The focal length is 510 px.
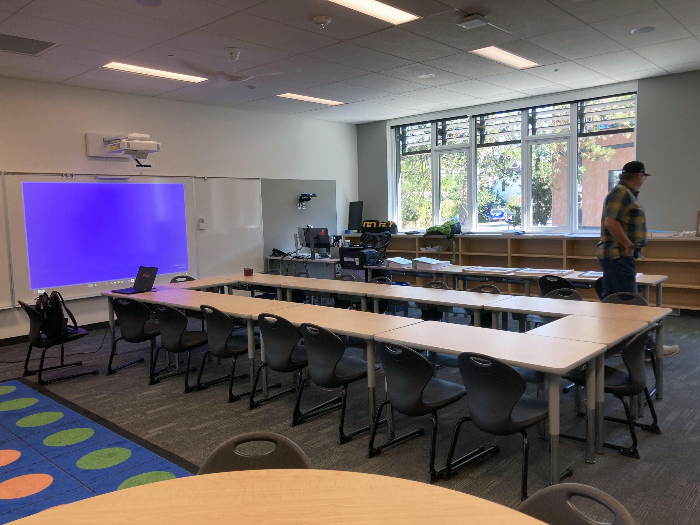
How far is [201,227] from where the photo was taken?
8.21 m

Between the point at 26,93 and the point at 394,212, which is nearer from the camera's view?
the point at 26,93

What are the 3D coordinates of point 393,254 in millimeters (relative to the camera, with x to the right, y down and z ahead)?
(886, -169, 10312)

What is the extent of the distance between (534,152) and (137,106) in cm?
643

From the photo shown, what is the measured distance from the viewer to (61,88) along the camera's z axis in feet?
21.8

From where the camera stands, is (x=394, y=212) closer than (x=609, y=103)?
No

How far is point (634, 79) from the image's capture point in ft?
24.3

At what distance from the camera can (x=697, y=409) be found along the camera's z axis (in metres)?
3.75

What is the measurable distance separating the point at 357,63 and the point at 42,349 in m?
5.20

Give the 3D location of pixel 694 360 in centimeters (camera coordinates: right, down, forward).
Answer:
(335, 95, 493)

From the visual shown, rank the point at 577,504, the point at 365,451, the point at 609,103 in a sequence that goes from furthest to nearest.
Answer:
1. the point at 609,103
2. the point at 365,451
3. the point at 577,504

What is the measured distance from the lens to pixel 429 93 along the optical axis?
793 cm

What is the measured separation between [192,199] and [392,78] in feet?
11.9

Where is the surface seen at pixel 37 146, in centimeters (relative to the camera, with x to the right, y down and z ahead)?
(-397, -148, 645)

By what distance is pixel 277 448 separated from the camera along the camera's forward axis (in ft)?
5.59

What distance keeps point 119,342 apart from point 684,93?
8.36 m

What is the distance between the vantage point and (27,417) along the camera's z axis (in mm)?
4078

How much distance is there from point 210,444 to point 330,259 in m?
5.03

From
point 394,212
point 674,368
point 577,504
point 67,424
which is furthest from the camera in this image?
point 394,212

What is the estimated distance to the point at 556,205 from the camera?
8586 mm

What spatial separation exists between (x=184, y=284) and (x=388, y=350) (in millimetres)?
4137

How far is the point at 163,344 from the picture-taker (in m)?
4.74

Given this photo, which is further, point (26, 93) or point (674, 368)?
point (26, 93)
